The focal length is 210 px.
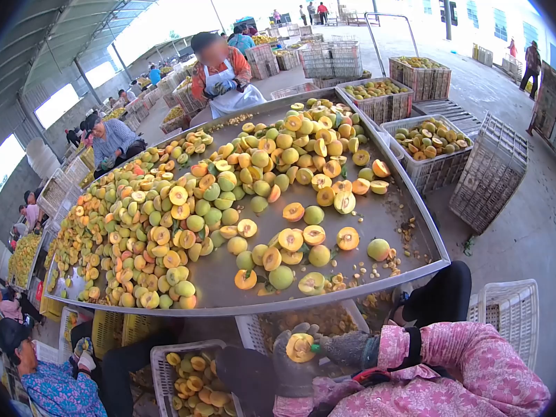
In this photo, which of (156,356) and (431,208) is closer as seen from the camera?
(156,356)

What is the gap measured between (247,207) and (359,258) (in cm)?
42.9

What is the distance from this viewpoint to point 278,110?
1.146 metres

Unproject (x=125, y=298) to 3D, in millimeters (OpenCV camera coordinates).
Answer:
(-551, 318, 573)

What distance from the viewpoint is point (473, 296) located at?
499mm

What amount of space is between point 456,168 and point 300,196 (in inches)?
38.61

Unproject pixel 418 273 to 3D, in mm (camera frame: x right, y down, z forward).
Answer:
(335, 152, 413)

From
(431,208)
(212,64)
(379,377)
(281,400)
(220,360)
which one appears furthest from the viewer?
(212,64)

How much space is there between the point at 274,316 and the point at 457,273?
0.663 metres

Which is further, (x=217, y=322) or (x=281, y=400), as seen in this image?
(x=217, y=322)

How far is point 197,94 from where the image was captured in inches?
50.89

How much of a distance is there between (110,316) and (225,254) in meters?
0.947

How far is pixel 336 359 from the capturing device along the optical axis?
0.296 meters

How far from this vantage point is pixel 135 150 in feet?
4.860

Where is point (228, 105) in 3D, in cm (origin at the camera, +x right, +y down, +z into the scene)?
(-35.9, -74.7, 139.6)

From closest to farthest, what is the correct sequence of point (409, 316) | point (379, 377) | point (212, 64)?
point (379, 377), point (409, 316), point (212, 64)

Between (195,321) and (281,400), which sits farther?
(195,321)

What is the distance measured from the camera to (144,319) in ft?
2.720

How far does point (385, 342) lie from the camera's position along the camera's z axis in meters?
0.272

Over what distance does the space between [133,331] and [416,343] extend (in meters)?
1.082

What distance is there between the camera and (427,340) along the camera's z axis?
0.764 feet

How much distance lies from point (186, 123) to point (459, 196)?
2.248m

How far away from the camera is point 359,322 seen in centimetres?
52.2
